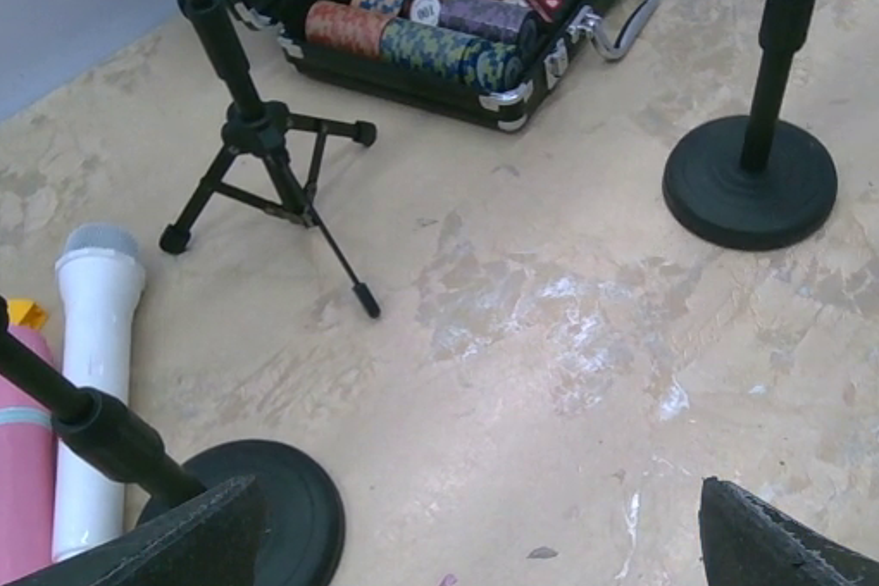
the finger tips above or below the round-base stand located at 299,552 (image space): above
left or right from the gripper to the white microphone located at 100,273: left
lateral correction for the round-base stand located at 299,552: left
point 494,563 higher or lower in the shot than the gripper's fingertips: lower
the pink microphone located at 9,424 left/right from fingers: 26.6 cm left
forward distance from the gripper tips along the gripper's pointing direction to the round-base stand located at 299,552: 9.6 cm
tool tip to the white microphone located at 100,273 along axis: 25.6 cm
